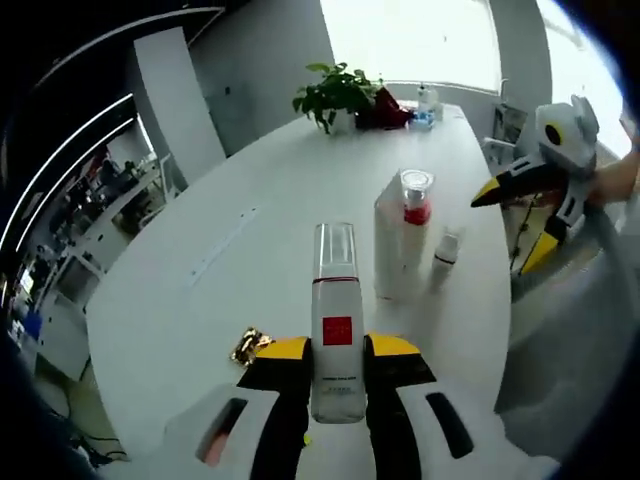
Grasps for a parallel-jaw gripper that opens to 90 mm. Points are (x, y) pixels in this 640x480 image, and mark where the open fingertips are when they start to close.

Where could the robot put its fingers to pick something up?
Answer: [[369, 200], [419, 225]]

